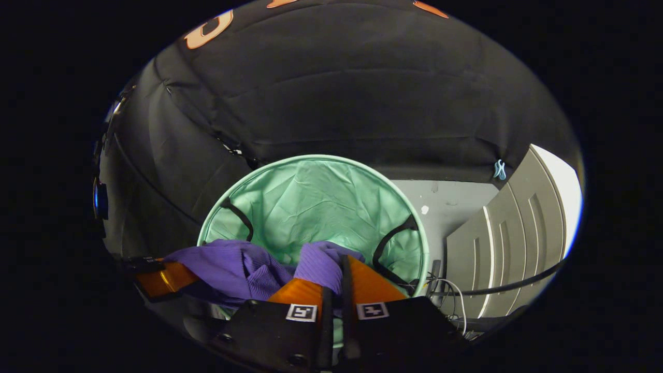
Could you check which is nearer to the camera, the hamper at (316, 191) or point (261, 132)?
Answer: hamper at (316, 191)
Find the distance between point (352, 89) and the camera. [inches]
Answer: 19.9
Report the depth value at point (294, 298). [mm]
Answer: 78
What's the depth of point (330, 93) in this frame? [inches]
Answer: 21.0
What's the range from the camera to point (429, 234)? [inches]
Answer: 27.5
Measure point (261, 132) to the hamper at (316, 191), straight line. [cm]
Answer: 59.0
